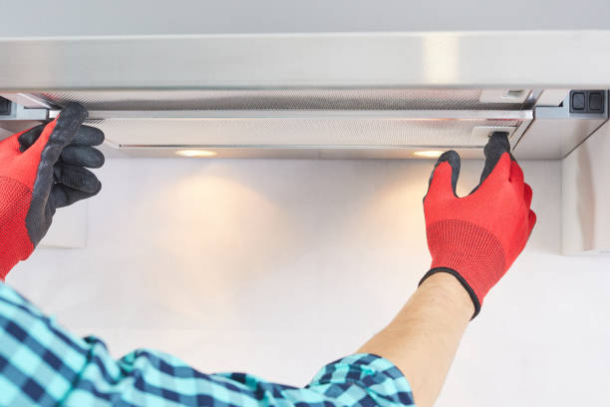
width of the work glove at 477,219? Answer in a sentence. I'd estimate 117 mm.
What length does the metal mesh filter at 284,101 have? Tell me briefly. Approximately 505 mm.
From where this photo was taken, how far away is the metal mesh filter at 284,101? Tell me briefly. Depth: 897 mm.
